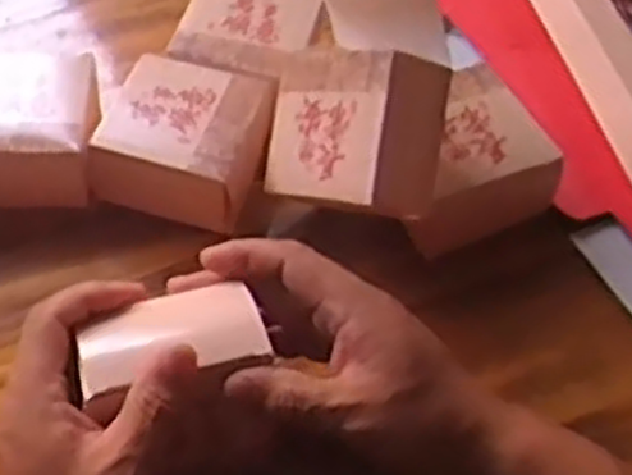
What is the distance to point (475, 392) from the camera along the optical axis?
472mm

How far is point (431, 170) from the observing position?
577 mm

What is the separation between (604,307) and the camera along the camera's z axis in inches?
24.02

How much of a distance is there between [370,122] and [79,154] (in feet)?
0.572

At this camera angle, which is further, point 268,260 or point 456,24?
point 456,24

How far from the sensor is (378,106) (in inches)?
21.16

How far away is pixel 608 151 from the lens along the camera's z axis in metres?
0.654

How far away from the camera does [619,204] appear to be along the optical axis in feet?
2.071

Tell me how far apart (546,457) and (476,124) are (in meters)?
0.216

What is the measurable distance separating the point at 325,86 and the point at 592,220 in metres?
0.181

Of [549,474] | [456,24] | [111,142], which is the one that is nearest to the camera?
[549,474]

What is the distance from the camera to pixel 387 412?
0.458 m

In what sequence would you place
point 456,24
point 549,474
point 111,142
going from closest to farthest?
point 549,474 < point 111,142 < point 456,24

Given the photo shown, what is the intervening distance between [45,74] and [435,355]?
0.299 meters

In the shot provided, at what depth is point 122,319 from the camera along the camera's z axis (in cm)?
47.6

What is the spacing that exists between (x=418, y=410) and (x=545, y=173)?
0.631 feet

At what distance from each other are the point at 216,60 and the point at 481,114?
16.7 cm

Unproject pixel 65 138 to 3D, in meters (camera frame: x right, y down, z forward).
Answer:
(-0.148, -0.058, 0.585)

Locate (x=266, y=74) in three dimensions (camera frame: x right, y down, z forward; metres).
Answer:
(-0.031, -0.102, 0.629)

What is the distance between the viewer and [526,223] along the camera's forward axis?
0.625m

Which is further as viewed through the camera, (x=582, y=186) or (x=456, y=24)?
(x=456, y=24)

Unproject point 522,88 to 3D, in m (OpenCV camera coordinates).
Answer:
(0.139, -0.102, 0.705)
